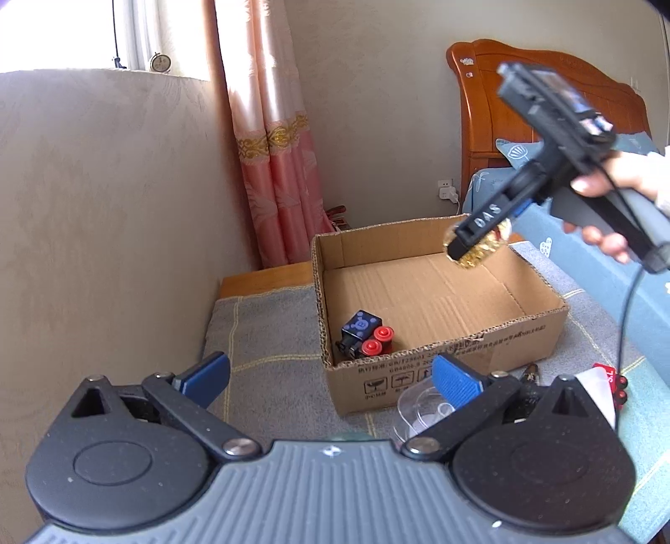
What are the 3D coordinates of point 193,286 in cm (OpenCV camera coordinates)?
(-19.2, 0.7, 40.7)

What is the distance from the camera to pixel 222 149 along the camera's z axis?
0.636 metres

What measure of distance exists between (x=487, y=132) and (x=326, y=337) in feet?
4.379

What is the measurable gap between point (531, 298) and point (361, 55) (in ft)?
4.209

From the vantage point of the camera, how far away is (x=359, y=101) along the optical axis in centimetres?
122.5

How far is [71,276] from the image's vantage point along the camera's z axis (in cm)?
16.6

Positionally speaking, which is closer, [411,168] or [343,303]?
[343,303]

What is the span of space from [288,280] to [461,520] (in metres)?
0.468

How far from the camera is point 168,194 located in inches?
13.96

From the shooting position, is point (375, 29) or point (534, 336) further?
point (375, 29)

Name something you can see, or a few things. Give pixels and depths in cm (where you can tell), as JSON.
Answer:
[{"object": "open cardboard box", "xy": [524, 318]}, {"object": "clear plastic container", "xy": [419, 410]}, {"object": "bottle", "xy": [486, 251]}, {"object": "cloth", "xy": [260, 335], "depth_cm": 38.8}, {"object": "red toy", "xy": [612, 377]}]

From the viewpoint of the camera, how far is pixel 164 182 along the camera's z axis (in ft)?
1.126

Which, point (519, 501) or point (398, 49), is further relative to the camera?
point (398, 49)

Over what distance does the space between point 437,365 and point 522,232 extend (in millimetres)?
1062

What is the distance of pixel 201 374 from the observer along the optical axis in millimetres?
109

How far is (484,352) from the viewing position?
25.7 cm

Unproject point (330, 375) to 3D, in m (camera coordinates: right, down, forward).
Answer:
(-0.001, 0.075, 0.244)

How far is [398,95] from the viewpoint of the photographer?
1219mm
